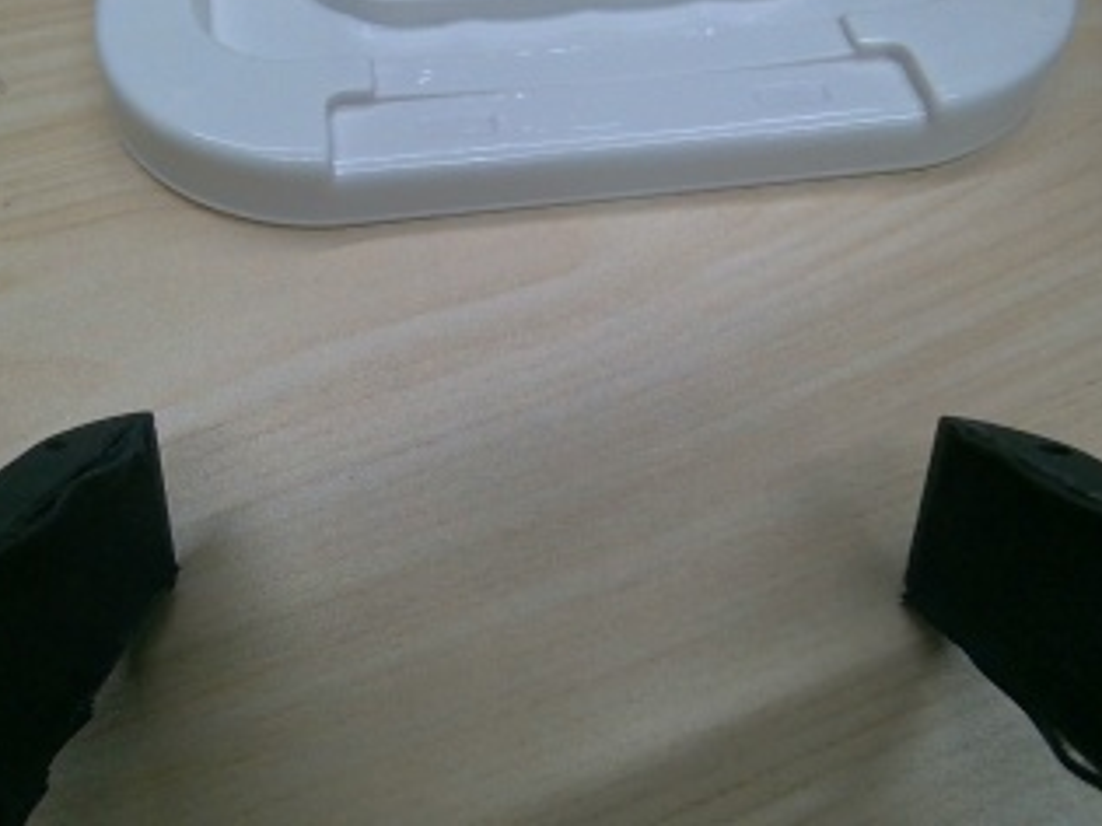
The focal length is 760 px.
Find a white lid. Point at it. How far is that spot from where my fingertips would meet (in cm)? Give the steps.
Where the fingertips would meet: at (541, 449), depth ≈ 11.2 cm
White lid: at (330, 103), depth ≈ 11.6 cm
Forward = object depth - fingertip depth = 11.6 - 11.2 = 0.4 cm
Right of the fingertips ≈ -3.2 cm
Down from the fingertips ≈ -5.3 cm
Distance = sqrt(forward^2 + right^2 + down^2) = sqrt(0.4^2 + (-3.2)^2 + (-5.3)^2) = 6.2 cm
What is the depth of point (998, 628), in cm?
6.9
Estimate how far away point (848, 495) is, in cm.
10.2
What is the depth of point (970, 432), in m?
0.073
